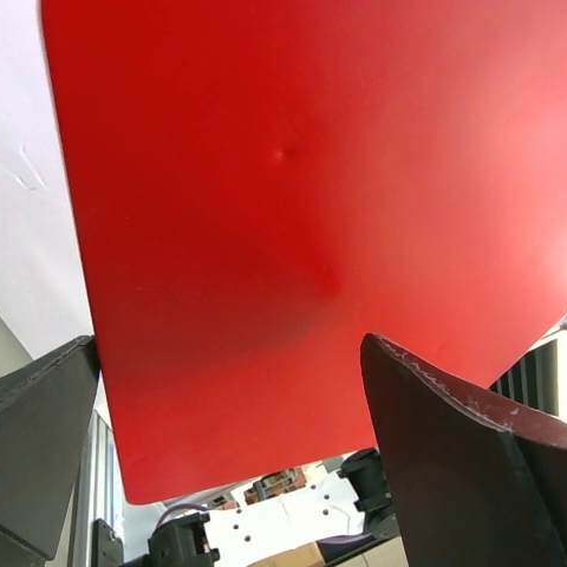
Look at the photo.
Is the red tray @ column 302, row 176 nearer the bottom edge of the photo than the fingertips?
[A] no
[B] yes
[A] no
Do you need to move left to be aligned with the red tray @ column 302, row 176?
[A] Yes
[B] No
[B] No
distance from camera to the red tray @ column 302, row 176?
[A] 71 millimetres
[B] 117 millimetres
[B] 117 millimetres
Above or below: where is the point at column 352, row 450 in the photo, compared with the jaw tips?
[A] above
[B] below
[B] below
